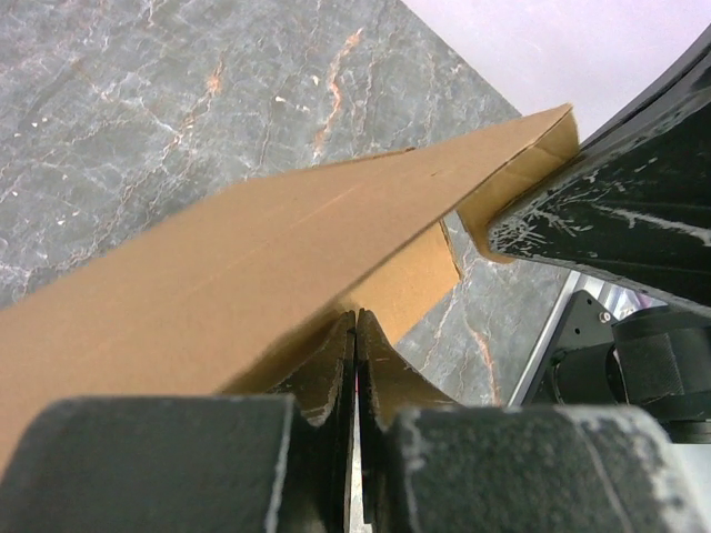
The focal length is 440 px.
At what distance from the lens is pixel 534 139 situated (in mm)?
117

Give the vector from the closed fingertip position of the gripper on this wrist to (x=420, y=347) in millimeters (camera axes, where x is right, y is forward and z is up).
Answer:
(50, 208, -46)

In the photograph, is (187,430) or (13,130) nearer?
(187,430)

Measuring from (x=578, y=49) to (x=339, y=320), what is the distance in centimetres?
48.9

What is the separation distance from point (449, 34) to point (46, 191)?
0.45 meters

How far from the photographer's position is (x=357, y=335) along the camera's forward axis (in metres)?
0.12

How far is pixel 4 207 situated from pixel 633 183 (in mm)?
345

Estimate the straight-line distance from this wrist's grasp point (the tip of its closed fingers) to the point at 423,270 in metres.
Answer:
0.03

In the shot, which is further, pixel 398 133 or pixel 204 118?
pixel 398 133

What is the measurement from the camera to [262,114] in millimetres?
378

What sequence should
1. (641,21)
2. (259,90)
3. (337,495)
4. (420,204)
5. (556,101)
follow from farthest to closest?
(556,101) > (641,21) > (259,90) > (420,204) > (337,495)

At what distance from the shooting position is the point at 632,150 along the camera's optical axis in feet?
0.36

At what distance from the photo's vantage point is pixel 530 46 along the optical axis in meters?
0.50

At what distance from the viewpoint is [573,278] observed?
45.3cm

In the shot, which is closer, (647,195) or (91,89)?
(647,195)

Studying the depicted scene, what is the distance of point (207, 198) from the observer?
1.086 ft

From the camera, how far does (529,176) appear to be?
0.452ft

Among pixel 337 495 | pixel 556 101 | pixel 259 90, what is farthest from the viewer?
pixel 556 101

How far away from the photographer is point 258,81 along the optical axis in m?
0.39

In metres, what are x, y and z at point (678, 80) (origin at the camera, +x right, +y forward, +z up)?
(0.079, 0.108, 0.047)

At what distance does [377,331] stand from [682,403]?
0.25 metres

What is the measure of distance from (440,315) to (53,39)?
1.229 feet

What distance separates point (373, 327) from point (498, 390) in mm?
279

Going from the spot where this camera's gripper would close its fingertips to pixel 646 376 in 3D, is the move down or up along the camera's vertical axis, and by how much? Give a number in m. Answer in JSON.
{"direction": "down", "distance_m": 0.053}

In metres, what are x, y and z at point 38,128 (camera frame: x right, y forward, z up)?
(-0.228, 0.303, 0.098)

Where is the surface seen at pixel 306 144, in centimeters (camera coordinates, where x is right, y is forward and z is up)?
(-5.0, 38.3, 10.8)

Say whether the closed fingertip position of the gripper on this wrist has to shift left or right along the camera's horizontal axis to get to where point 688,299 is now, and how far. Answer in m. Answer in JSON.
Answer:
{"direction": "right", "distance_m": 0.093}
